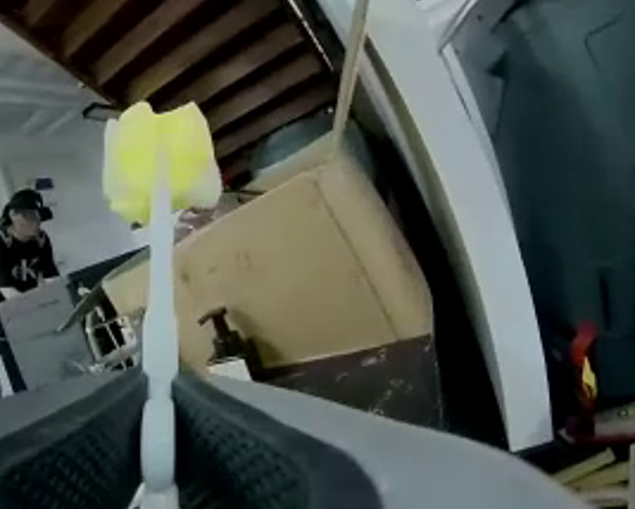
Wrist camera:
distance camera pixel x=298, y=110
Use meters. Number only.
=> 2.432
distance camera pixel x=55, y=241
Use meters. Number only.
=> 2.451
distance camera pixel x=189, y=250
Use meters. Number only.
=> 0.572
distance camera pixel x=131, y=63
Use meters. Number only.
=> 1.676
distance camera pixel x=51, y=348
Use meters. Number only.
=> 0.947
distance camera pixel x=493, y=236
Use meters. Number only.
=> 0.708
